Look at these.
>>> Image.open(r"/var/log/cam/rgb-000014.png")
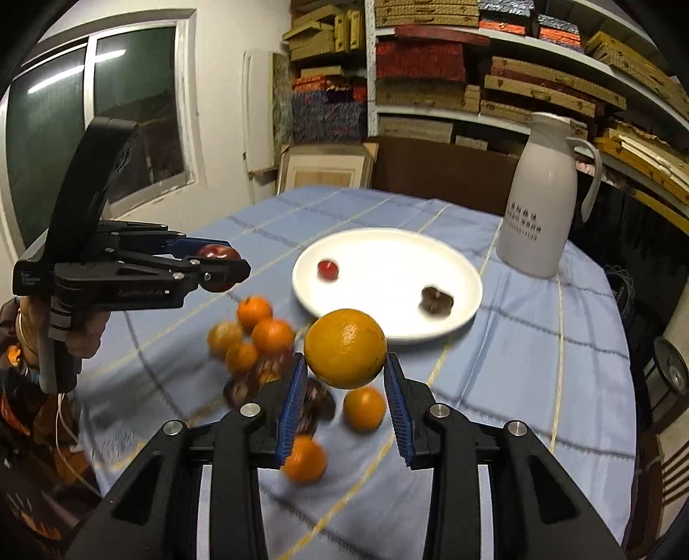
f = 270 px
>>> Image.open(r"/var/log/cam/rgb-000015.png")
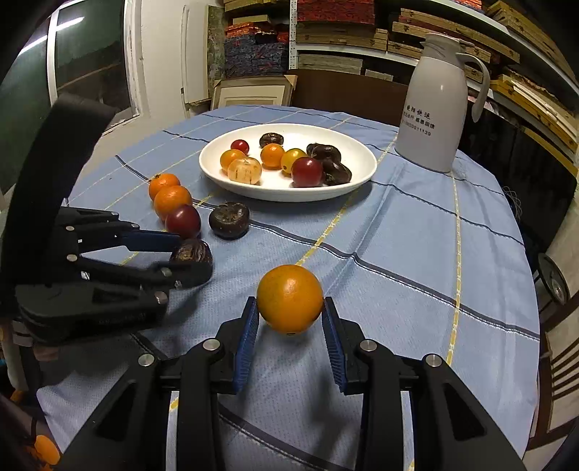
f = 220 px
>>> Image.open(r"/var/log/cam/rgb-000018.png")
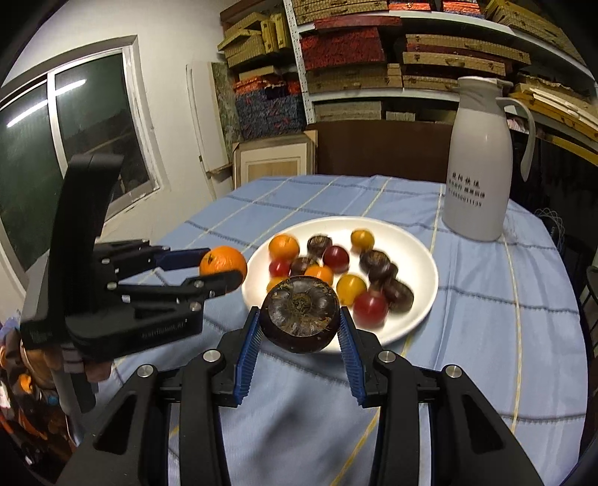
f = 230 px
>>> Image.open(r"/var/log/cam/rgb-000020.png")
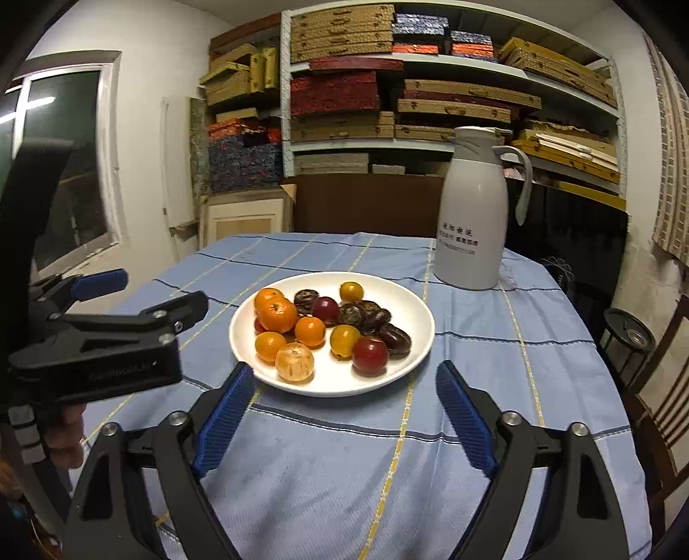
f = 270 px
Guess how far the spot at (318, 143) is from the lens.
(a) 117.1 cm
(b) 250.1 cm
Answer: a
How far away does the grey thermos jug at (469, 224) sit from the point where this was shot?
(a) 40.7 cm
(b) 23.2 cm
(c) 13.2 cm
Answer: a
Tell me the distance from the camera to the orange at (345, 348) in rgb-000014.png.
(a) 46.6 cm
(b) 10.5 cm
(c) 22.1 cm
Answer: b
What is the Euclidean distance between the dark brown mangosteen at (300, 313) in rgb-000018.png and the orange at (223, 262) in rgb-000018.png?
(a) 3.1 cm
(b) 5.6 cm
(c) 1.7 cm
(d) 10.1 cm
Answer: d
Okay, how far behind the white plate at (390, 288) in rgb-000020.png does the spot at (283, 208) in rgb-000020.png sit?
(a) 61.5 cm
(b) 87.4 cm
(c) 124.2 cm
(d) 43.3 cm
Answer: b
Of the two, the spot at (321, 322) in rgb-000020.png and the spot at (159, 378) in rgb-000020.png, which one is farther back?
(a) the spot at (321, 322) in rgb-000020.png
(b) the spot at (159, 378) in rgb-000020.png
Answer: a
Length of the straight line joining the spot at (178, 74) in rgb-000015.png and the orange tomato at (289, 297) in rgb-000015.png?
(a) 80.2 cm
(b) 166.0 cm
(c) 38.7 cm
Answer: b
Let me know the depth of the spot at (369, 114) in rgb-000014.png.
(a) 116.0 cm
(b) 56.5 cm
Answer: a
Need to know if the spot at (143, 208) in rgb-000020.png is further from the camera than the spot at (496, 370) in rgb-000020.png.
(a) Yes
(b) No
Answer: a
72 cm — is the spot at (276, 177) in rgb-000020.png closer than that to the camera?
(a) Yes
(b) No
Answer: b
